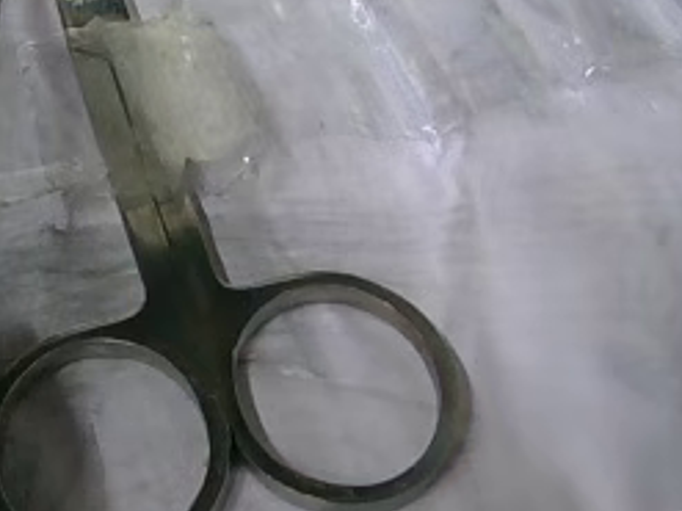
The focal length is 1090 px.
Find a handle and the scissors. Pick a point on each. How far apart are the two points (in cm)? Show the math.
Handle: at (324, 288), depth ≈ 10.8 cm
Scissors: at (194, 324), depth ≈ 10.5 cm
Offset in the image plane ≈ 1.3 cm
Depth offset = 10.8 − 10.5 = 0.3 cm
Straight-line distance = √(offset in the image plane² + depth offset²) = √(1.3² + 0.3²) = 1.3 cm
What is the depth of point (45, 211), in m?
0.113
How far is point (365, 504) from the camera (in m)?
0.093
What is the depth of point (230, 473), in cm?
9.5
